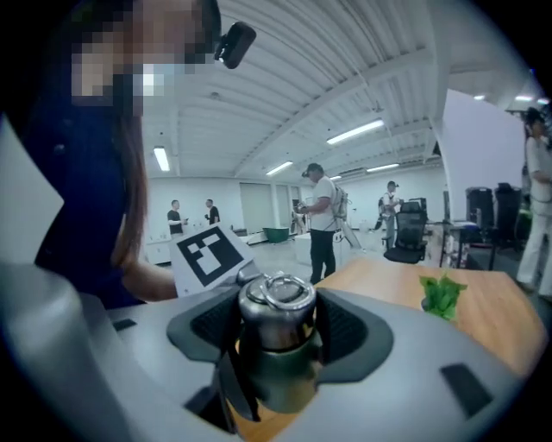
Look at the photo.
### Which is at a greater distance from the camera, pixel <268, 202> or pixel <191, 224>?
pixel <268, 202>

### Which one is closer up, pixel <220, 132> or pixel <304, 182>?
pixel <220, 132>

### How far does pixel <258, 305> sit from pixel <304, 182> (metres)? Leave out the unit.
5.89

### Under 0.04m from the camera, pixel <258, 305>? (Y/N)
N

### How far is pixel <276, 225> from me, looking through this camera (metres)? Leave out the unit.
5.24

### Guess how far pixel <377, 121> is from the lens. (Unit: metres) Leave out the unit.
1.50

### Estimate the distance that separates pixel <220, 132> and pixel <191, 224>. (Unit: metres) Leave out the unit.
2.72

